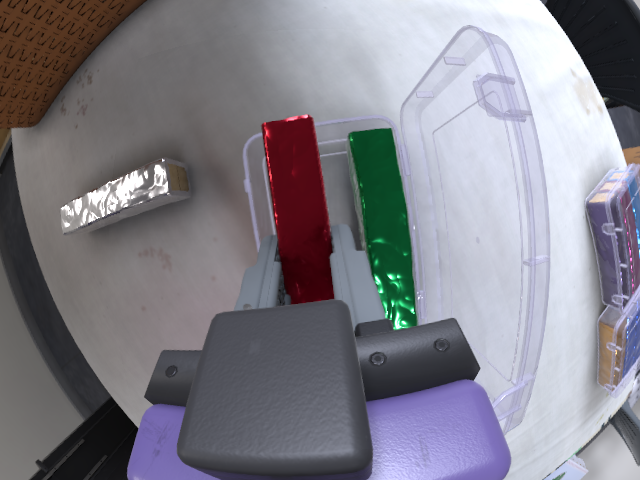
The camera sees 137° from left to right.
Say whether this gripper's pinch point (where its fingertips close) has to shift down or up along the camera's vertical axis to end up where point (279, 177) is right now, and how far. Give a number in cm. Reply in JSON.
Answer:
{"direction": "up", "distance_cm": 3.8}

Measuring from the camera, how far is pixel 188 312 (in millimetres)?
229

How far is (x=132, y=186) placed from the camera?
0.583 ft

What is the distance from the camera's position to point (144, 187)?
0.18m

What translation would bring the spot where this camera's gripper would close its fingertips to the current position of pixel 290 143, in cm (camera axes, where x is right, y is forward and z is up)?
(-0.9, -2.6, 5.6)

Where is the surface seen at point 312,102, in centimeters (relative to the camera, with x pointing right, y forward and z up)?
(-0.6, 20.5, 11.5)

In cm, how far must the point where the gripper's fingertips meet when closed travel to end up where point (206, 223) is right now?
11.2

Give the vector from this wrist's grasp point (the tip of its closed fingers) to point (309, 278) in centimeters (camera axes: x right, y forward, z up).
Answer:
(0.1, -1.8, -1.4)

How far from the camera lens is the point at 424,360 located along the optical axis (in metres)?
0.06

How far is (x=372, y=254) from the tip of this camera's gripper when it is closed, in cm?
4.5

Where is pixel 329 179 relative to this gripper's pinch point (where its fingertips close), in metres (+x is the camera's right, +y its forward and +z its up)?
(0.014, 0.054, 0.054)

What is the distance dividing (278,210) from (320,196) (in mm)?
23

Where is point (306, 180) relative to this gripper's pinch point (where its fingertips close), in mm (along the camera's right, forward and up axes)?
(0, -24, 36)

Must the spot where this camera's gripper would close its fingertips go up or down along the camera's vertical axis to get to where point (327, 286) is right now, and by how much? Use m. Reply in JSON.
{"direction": "down", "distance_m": 0.019}

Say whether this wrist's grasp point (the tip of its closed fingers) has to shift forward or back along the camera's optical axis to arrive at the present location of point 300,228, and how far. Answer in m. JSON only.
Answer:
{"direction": "back", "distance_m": 0.021}

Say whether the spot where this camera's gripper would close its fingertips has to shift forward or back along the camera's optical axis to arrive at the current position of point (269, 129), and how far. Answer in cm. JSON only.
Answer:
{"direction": "back", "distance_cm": 2.6}

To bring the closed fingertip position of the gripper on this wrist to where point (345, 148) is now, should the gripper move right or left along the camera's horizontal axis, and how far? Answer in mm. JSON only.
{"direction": "right", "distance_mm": 27}

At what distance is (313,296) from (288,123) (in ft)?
0.30

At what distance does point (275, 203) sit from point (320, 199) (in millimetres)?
23

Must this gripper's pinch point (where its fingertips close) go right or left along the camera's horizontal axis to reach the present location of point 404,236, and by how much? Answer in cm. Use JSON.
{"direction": "right", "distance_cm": 6.4}
